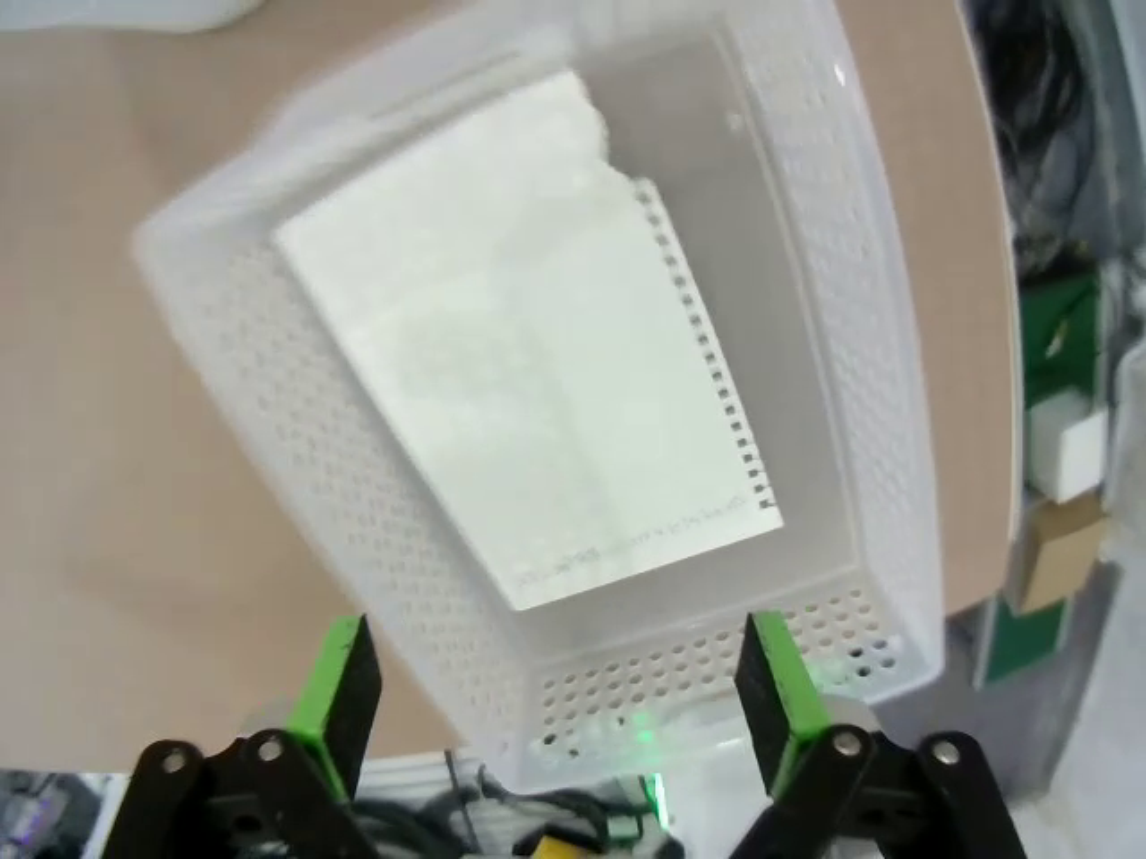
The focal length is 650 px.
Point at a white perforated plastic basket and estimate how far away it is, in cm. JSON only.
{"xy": [729, 102], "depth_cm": 21.0}
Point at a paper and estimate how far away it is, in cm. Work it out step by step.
Pixel: (498, 285)
Endpoints: (406, 449), (689, 277)
Span in the image = sqrt((689 - 406)**2 + (449 - 277)**2) = 331 px
Real span ~ 13.7 cm
Distance = focal length * real span / span in the image = 650 * 13.7 / 331 = 26.9 cm
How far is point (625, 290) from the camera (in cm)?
24.6
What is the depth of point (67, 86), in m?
0.19
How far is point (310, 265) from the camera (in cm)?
23.6
